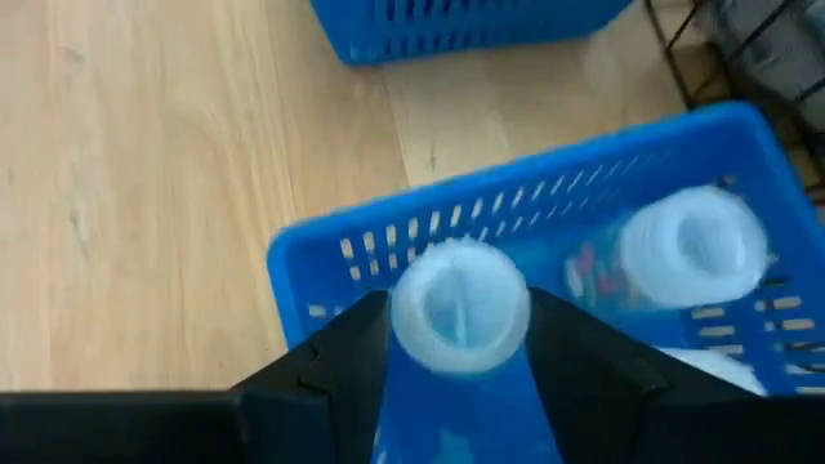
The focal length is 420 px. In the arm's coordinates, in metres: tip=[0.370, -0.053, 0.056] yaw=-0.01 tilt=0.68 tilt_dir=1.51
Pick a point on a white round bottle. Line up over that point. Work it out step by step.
White round bottle: pixel (458, 309)
Where the gripper would land: (457, 305)
Offset right in the image ≈ -0.001 m
Offset up in the image ≈ -0.003 m
Image right, in the arm's axes = (cos(yaw), sin(yaw)) = (cos(-0.01), sin(-0.01)) = (1.000, -0.010)
Image up, in the arm's axes = (-sin(yaw), cos(yaw)) = (0.010, 1.000)
Move = offset right * image right + offset up * image up = -0.001 * (1.000, -0.010) + (-0.003) * (0.010, 1.000) = (-0.001, -0.003) m
Target = tip + move = (0.370, -0.053) + (-0.001, -0.003) = (0.369, -0.056) m
Distance to move = sqrt((-0.001)^2 + (-0.003)^2) = 0.003 m
Lined up to begin with (within 0.02 m)? 0.003 < 0.02, so yes
